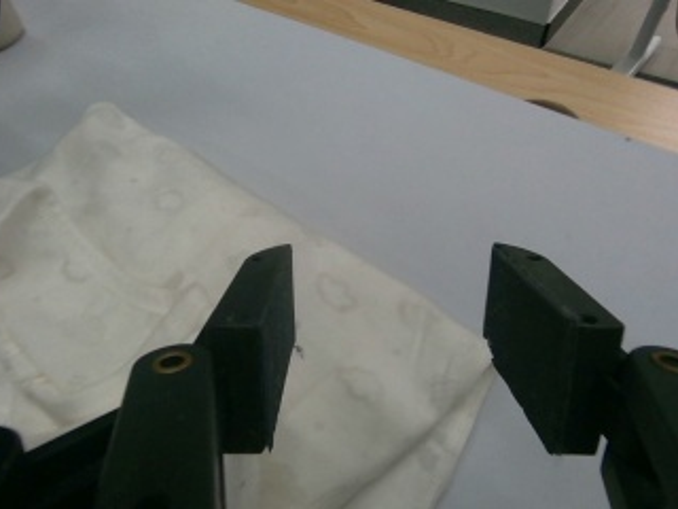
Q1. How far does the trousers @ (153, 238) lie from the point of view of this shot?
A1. 0.219 m.

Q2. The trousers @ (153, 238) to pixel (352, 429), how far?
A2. 0.129 m.

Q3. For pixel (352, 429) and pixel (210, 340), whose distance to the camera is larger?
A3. Pixel (352, 429).

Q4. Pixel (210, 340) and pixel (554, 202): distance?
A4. 0.202 m.

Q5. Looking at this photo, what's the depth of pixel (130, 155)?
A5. 0.260 m.

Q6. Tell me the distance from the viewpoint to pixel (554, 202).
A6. 0.225 m.

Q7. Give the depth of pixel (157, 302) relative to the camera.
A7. 0.199 m.

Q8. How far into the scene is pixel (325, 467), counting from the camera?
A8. 0.154 m.

